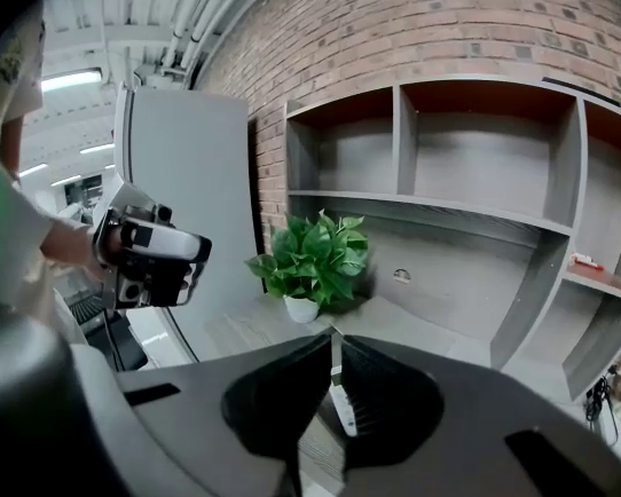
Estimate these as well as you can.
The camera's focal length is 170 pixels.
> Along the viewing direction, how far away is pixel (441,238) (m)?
0.34 metres.
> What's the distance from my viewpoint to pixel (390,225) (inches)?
Looks like 17 inches.
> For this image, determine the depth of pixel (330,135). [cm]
It's roughly 49 centimetres from the lens.
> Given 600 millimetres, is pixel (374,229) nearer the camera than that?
Yes.
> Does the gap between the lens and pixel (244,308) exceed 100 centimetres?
No.
